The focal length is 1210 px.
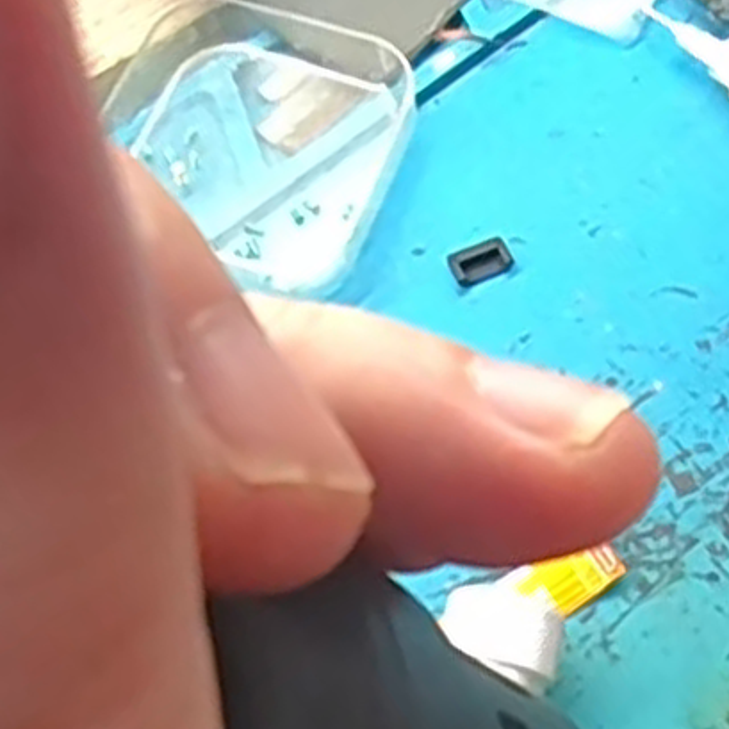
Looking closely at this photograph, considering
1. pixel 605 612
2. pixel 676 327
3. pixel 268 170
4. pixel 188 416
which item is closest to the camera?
pixel 188 416

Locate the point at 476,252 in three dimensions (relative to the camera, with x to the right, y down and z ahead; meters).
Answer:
(0.024, -0.024, 0.256)

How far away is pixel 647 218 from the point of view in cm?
25.8

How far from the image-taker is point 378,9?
287 millimetres

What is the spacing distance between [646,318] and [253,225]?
86mm

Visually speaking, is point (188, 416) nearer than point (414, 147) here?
Yes

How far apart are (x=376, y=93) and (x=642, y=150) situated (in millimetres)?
61

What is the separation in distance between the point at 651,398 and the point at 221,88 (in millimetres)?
121

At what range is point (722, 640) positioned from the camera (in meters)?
0.218

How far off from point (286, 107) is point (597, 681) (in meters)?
0.145

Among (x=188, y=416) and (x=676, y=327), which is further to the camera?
(x=676, y=327)

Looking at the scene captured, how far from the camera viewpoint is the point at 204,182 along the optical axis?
0.269m

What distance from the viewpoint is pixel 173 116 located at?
0.276 m

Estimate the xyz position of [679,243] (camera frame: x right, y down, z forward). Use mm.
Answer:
(68, -26, 254)

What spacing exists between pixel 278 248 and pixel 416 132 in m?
0.043

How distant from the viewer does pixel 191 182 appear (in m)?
0.268

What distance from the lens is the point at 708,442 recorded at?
23.4 centimetres

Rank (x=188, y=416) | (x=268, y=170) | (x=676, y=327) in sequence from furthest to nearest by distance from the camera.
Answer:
(x=268, y=170) → (x=676, y=327) → (x=188, y=416)

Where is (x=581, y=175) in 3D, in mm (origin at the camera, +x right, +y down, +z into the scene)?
(48, -42, 265)

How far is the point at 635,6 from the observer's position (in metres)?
0.280

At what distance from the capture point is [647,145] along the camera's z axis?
0.266 meters

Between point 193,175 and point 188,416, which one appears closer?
point 188,416

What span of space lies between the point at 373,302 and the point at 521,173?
0.045 m
